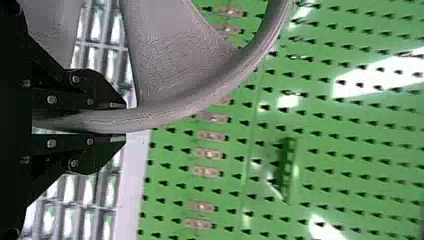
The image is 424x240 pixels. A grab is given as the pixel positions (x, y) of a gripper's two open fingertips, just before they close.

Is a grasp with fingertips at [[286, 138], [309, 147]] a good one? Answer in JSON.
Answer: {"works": false, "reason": "off_balance"}

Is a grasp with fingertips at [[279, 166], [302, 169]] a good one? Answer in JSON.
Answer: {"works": true}

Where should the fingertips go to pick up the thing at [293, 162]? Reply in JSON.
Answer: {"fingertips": [[277, 173], [304, 165]]}

